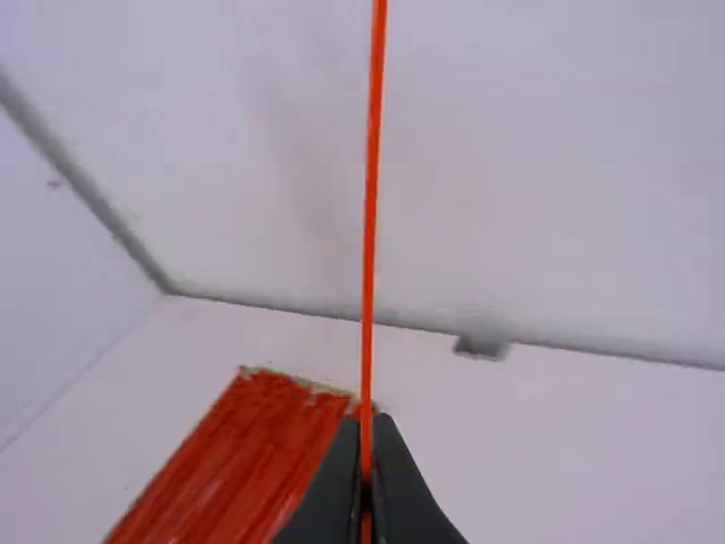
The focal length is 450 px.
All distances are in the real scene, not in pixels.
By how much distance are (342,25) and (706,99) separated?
289 mm

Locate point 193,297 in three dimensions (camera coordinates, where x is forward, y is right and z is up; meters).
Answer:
(0.954, -0.367, -0.043)

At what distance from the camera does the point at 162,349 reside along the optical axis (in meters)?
0.824

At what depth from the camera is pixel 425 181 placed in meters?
0.467

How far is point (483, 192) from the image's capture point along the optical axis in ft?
1.443

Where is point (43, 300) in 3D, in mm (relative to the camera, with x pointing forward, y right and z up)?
(795, -579, -43)

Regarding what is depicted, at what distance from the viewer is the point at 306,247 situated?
2.142 ft

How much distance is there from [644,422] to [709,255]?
6.31 inches

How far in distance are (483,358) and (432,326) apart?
4.21 inches

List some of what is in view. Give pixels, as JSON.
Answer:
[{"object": "tie", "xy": [373, 204]}]

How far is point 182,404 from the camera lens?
67.6 cm

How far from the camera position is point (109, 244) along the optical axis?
0.884m

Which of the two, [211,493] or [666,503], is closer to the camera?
[666,503]

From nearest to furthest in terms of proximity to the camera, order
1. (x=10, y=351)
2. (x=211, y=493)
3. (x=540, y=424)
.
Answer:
(x=540, y=424)
(x=211, y=493)
(x=10, y=351)

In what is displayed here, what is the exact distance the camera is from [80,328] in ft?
2.772

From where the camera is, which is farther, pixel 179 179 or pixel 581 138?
pixel 179 179

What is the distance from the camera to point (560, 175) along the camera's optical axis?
1.269 ft

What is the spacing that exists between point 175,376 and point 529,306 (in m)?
0.572
